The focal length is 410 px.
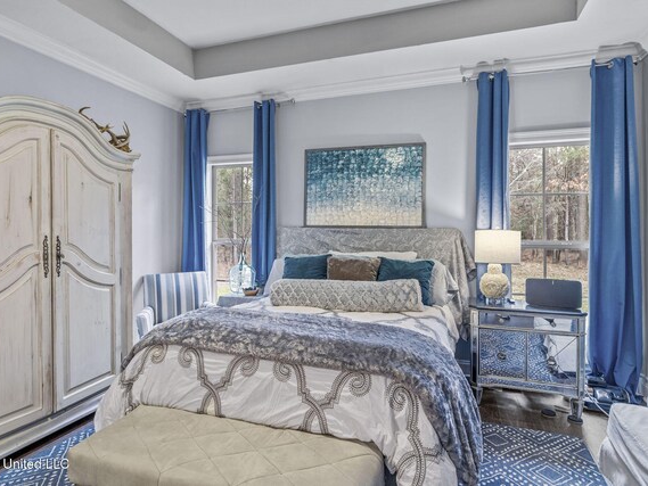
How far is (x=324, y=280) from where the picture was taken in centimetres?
293

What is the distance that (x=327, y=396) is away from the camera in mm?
1692

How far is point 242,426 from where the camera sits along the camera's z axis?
1.73 metres

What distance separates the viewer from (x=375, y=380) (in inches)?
65.4

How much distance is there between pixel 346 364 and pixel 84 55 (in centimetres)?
310

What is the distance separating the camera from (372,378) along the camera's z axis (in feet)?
5.47

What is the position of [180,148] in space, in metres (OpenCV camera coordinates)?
(-1.51, -1.00, 4.32)

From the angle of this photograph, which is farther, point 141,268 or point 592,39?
point 141,268

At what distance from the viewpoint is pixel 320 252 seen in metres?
3.73

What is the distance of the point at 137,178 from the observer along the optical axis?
12.4ft

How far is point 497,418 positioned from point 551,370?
1.60 ft

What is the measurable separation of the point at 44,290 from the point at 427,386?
88.7 inches

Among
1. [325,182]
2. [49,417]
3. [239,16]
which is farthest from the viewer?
[325,182]

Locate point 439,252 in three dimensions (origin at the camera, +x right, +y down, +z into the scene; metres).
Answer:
(0.95, 0.08, 3.33)

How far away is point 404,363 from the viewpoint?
166 cm

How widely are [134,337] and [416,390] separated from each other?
2.96 metres

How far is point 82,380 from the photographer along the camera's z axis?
106 inches

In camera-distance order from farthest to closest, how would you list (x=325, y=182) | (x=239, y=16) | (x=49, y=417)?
1. (x=325, y=182)
2. (x=239, y=16)
3. (x=49, y=417)

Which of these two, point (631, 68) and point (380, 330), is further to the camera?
point (631, 68)

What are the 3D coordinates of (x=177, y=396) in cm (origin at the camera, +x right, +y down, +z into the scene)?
(-69, 72, 192)

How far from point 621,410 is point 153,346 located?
6.89ft

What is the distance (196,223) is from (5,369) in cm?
219

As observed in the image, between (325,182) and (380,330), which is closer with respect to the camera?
(380,330)
